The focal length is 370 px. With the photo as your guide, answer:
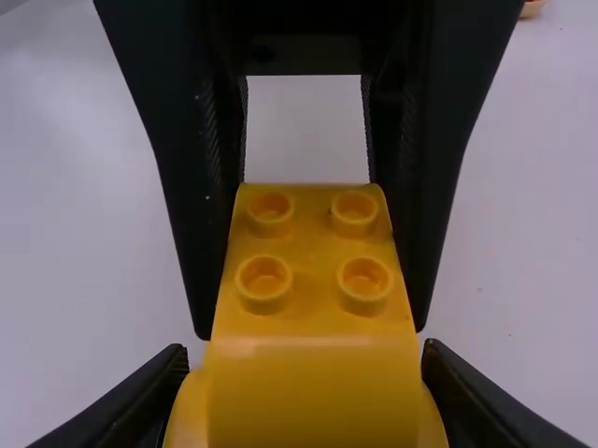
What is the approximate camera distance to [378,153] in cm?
9.2

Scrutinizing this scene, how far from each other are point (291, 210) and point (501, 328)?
0.09 metres

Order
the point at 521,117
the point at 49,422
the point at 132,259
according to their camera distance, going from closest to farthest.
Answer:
1. the point at 49,422
2. the point at 132,259
3. the point at 521,117

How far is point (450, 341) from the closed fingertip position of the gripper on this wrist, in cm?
5.5

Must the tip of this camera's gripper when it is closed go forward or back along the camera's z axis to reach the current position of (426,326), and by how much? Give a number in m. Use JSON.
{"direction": "forward", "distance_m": 0.028}

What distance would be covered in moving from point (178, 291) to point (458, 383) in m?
0.09

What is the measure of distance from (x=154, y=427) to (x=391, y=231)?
6.3cm

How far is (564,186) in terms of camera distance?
17.6 centimetres

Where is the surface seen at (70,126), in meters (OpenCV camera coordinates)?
(-0.124, -0.055, 0.196)

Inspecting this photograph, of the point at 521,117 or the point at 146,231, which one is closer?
the point at 146,231

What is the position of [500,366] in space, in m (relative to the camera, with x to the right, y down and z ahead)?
(0.063, 0.043, 0.114)

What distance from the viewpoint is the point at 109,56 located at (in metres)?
0.26

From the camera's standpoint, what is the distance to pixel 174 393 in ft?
0.27

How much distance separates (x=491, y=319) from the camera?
0.12 m

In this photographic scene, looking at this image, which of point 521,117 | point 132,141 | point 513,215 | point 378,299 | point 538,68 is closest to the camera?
point 378,299

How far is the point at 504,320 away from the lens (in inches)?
4.92

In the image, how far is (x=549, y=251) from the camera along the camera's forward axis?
14.7 cm

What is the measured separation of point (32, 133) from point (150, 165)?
7.3 centimetres

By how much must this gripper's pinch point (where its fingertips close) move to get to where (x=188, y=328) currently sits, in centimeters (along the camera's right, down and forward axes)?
(-3.7, -0.2, 2.5)

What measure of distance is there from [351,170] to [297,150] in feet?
0.10

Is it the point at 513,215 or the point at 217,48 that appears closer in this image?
the point at 217,48

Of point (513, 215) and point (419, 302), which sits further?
point (513, 215)

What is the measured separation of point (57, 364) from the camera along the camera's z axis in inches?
4.33

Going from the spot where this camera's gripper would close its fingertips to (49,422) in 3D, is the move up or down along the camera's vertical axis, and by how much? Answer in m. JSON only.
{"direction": "down", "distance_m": 0.018}

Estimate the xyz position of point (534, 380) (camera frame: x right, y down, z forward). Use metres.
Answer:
(0.072, 0.047, 0.111)

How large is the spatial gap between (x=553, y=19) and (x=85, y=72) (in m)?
0.41

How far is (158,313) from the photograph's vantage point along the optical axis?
123 mm
